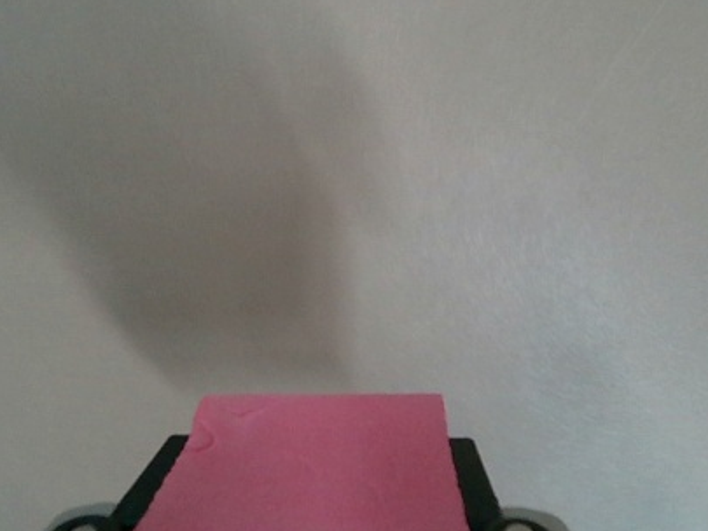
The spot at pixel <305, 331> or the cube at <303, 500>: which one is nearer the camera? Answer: cube at <303, 500>
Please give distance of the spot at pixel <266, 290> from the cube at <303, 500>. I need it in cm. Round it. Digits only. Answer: 11
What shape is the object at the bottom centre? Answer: A rectangular block
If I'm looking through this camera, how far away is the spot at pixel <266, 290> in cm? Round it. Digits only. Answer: 23
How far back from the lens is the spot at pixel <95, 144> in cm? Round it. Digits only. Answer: 21
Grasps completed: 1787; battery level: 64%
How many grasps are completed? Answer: 1787 grasps
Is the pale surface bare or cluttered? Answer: Bare
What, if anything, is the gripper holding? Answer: A pink block
